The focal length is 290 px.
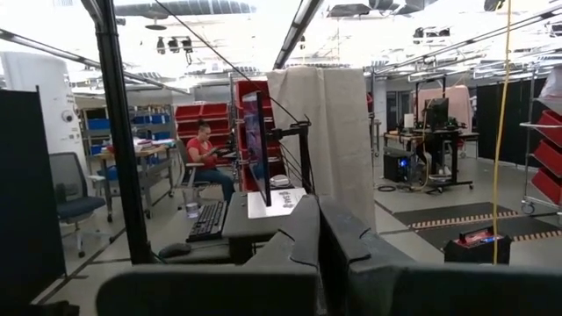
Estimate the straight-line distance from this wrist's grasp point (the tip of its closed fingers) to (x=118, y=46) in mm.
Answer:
704

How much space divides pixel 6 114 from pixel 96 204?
1306mm

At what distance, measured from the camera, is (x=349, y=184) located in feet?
8.11

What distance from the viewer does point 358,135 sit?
2.44 metres

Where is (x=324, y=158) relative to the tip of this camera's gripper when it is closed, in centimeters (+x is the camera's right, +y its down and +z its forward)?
(32.0, -3.1, 225.2)

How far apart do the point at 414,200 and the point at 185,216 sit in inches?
133.03

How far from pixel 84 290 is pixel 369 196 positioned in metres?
2.64

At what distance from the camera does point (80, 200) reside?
3.25 m

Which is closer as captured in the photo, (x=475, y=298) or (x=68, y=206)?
(x=475, y=298)

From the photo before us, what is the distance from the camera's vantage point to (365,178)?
8.195ft

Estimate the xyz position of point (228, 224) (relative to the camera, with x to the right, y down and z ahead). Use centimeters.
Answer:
(-23.2, 26.8, 118.5)

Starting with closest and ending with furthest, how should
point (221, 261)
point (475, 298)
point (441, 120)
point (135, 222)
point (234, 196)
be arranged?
point (475, 298), point (135, 222), point (221, 261), point (234, 196), point (441, 120)

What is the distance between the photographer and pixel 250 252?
3.649 feet

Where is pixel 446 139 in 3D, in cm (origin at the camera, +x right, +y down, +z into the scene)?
(252.0, -32.5, 440.0)

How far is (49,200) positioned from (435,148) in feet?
16.19

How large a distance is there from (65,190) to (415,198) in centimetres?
442.5

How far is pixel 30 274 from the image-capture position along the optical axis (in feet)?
7.57

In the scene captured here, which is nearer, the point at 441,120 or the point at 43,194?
the point at 43,194

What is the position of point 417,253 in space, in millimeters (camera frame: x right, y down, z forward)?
(1226, 860, 2607)

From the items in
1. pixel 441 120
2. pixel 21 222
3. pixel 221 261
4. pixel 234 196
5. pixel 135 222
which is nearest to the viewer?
pixel 135 222

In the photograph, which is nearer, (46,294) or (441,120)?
(46,294)

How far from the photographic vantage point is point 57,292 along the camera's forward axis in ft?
8.06

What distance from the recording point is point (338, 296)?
0.07 m

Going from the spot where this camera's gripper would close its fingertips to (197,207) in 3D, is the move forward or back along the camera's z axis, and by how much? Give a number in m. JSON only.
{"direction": "forward", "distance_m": 1.461}

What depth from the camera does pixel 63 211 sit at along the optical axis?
9.716 ft

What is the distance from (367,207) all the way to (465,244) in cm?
79.2

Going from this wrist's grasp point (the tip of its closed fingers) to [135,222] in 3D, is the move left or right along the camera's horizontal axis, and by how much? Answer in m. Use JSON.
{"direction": "left", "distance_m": 0.363}
